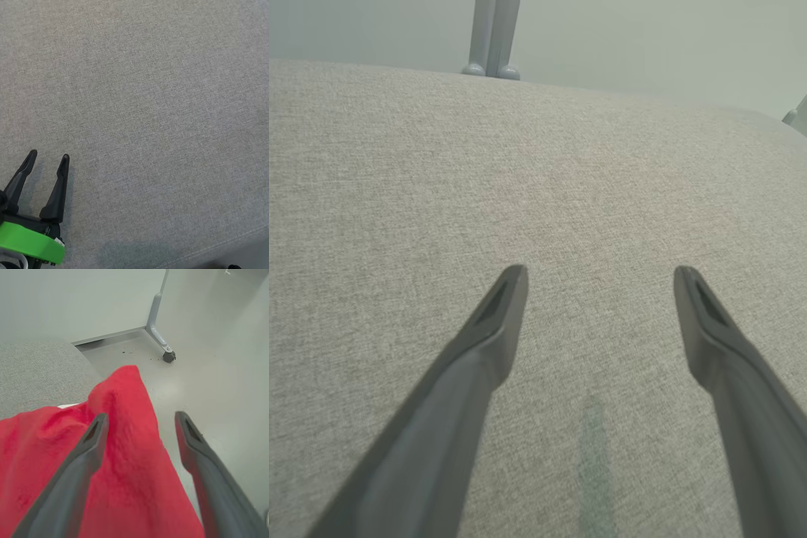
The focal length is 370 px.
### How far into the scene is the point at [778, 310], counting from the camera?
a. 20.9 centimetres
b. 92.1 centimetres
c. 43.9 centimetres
a. 20.9 centimetres

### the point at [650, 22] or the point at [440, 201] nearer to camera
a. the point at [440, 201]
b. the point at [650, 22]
a. the point at [440, 201]

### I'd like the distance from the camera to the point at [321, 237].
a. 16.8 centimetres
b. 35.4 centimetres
a. 16.8 centimetres

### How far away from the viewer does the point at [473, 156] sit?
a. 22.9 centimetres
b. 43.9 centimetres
a. 22.9 centimetres

